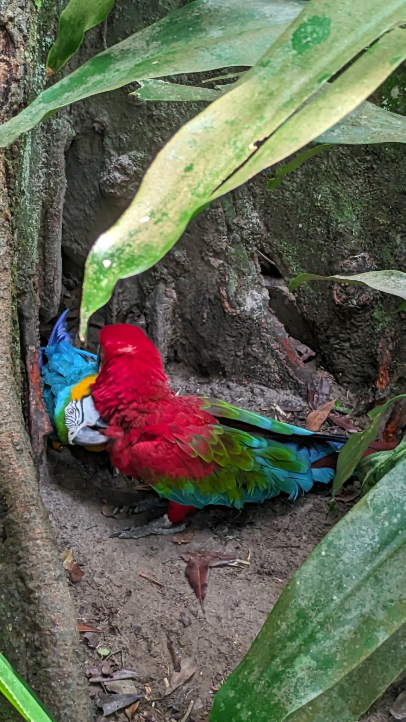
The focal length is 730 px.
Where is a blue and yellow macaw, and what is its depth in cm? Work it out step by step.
Location: (70, 390)
Opposite edges: (57, 320), (81, 445)
Apparent size = √((81 − 57)² + (445 − 320)²) = 127 px
Real size ≈ 24.0 cm
Depth = focal length × real size / apparent size = 730 × 24.0 / 127 = 138.0 cm
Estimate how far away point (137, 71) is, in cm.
69.7
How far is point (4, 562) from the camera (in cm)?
89.1
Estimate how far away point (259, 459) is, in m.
1.296
